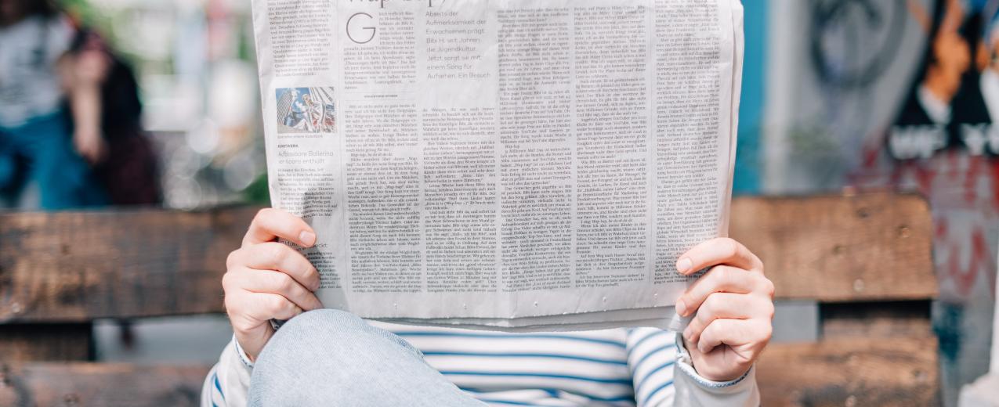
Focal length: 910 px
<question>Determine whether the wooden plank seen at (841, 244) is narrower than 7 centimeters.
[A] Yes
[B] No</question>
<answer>B</answer>
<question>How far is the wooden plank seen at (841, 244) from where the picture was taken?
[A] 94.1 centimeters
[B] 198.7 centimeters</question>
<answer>A</answer>
